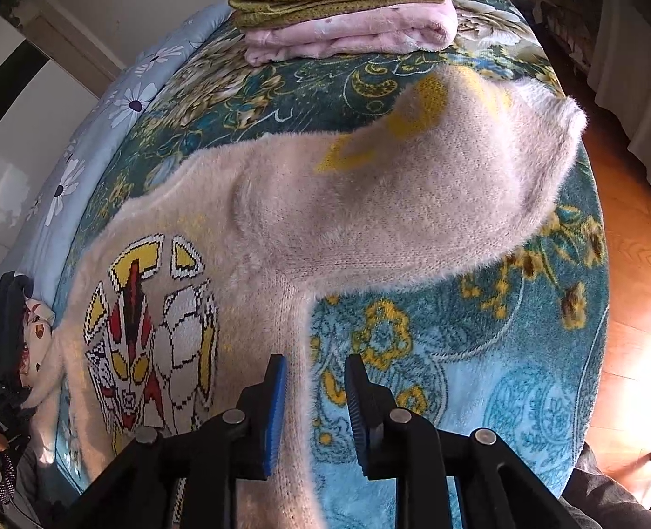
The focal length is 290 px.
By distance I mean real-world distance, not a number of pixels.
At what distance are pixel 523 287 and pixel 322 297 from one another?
126mm

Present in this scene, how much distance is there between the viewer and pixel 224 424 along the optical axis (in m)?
0.07

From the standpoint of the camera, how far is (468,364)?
13.8cm

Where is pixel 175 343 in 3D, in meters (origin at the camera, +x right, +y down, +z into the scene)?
(-0.112, 0.058, 0.186)

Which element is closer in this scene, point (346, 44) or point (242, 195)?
point (242, 195)

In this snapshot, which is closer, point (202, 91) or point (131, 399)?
point (131, 399)

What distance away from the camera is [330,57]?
0.29 meters

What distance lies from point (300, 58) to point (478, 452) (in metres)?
0.43

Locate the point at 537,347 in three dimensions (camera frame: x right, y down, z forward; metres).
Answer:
(0.125, 0.044, 0.127)

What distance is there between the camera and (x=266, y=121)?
27.9cm

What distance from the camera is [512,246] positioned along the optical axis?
144mm

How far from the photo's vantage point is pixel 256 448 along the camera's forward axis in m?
0.06

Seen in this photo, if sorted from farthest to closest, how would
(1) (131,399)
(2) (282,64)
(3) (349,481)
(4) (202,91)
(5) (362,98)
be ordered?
(4) (202,91), (2) (282,64), (5) (362,98), (1) (131,399), (3) (349,481)

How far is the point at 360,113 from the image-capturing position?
233 millimetres

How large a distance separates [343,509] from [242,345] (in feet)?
0.40

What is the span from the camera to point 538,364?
124 mm

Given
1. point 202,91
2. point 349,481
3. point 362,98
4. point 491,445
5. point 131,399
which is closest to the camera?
point 491,445

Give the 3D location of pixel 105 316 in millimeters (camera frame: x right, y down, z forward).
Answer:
(-218, 47, 217)

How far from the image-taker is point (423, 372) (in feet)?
0.48

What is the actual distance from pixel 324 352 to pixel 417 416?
0.10 m

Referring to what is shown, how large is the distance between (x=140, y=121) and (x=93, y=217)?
9.37 inches

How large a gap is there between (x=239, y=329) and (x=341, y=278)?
70 millimetres

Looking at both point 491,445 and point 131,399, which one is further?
point 131,399
